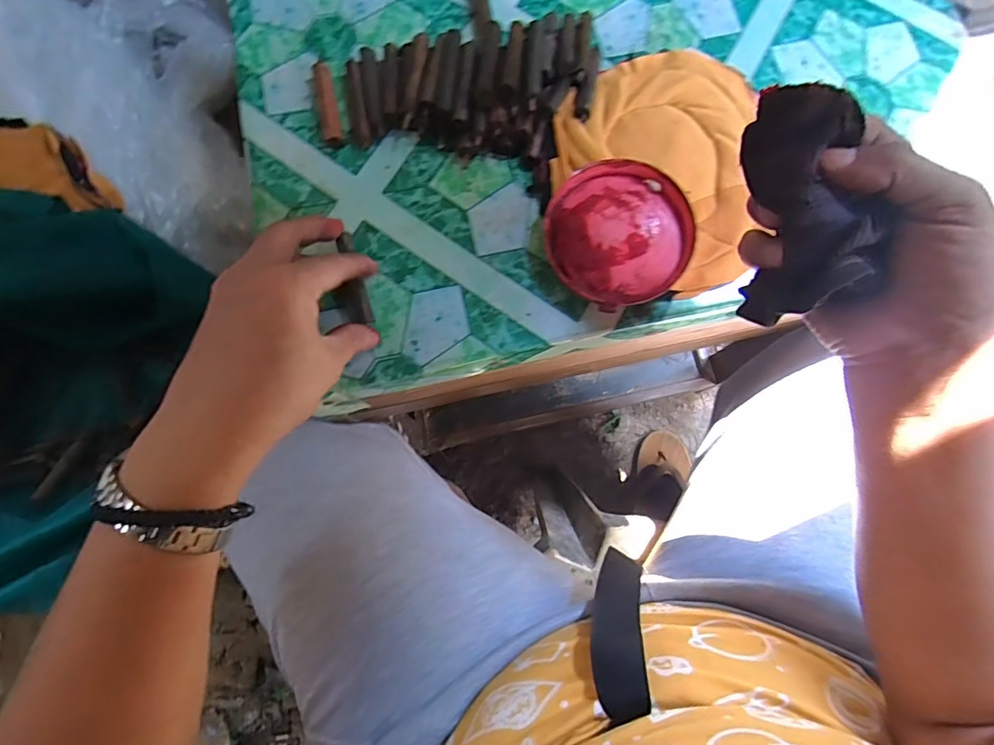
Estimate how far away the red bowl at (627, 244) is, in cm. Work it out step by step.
Opposite edges: (543, 235), (695, 235)
Real size: about 10.0 cm
Apparent size = 695 - 543 = 152 px
Focal length: about 510 px
Depth = focal length * real size / apparent size = 510 * 10.0 / 152 = 33.6 cm
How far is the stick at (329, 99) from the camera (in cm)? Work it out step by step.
Opposite edges: (317, 62), (335, 147)
Real size: about 6.2 cm
Apparent size = sqrt((335 - 317)^2 + (147 - 62)^2) = 87 px
Depth = focal length * real size / apparent size = 510 * 6.2 / 87 = 36.3 cm
